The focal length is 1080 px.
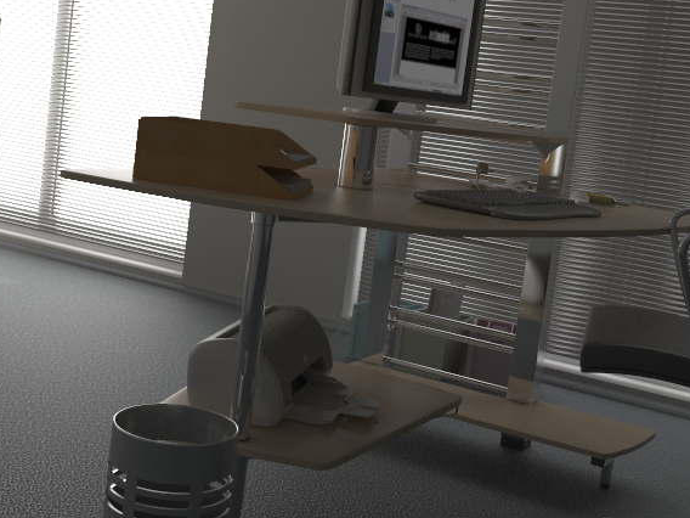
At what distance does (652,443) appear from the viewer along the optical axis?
3.35 m

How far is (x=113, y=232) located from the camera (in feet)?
16.2

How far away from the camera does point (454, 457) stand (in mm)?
2960

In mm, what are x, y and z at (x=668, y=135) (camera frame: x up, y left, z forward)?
(427, -1117, 3735)

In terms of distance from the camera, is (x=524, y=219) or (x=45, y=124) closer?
(x=524, y=219)

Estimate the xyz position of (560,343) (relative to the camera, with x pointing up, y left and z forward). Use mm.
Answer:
(-305, -784, 3971)

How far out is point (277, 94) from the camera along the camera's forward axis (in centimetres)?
438

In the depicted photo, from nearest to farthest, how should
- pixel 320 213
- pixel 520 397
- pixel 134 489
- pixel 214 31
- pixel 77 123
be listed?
pixel 134 489 → pixel 320 213 → pixel 520 397 → pixel 214 31 → pixel 77 123

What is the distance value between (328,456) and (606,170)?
2191 millimetres

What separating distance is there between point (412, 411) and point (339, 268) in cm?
200

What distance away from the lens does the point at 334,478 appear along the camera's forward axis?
2.68 metres

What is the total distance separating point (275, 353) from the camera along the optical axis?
2138 millimetres

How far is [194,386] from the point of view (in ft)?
6.90

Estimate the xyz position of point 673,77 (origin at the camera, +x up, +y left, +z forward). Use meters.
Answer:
(0.63, -1.13, 3.71)

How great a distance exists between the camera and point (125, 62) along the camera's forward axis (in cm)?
498

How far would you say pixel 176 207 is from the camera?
475 cm

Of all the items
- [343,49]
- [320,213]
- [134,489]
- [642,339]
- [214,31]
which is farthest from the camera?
[214,31]

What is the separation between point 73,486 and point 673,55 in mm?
2473

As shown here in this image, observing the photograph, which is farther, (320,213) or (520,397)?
(520,397)

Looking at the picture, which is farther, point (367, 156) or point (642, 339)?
point (367, 156)

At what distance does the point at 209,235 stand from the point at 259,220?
2.69m

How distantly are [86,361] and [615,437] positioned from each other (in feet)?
5.31

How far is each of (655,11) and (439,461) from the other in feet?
5.93
